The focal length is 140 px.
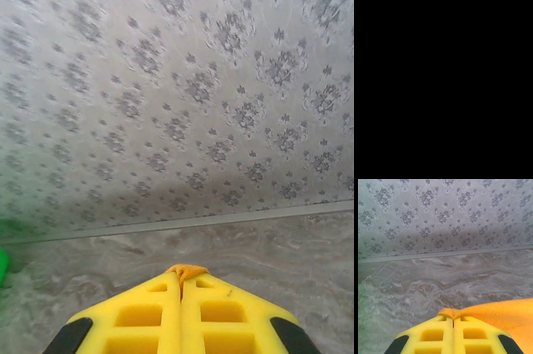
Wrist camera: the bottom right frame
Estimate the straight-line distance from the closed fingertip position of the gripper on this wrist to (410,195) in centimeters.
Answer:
39.0

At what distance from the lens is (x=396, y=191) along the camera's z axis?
0.374 metres

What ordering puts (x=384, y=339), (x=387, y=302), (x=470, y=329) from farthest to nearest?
(x=387, y=302)
(x=384, y=339)
(x=470, y=329)

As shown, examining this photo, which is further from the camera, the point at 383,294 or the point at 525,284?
the point at 525,284

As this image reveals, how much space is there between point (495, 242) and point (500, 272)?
0.152 meters

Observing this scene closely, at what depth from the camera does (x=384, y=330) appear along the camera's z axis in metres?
0.406

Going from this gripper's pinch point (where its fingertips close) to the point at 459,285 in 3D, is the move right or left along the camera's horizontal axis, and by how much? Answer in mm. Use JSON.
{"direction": "right", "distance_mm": 48}

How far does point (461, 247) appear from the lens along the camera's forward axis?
0.629m

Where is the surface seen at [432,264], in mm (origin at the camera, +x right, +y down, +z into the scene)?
(-50, -8, 558)

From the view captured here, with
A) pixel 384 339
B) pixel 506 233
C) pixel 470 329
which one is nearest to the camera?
pixel 470 329

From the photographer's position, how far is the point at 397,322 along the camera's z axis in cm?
42.2

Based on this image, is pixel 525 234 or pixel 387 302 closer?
pixel 387 302

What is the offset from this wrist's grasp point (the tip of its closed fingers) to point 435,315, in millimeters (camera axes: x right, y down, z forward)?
(-37, 119, 355)

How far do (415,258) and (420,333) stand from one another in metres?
0.509

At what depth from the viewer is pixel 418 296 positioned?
0.477m

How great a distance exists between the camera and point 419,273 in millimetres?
526

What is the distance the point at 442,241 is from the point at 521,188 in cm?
31.9

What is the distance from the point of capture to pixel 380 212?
0.412 metres

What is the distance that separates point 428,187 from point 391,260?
29.4 cm

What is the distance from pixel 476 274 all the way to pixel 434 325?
505 mm

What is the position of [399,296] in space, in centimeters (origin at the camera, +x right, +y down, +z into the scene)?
(-14.8, 9.8, 46.7)

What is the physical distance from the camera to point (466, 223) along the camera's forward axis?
1.709 feet

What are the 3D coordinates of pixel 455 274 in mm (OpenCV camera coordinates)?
(38, 31, 546)

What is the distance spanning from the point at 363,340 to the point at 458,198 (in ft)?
1.575

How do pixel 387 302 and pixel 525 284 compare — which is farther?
pixel 525 284

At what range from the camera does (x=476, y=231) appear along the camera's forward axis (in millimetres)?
568

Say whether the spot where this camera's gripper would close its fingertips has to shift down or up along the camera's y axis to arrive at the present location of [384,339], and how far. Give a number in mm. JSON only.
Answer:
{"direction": "down", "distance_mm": 164}
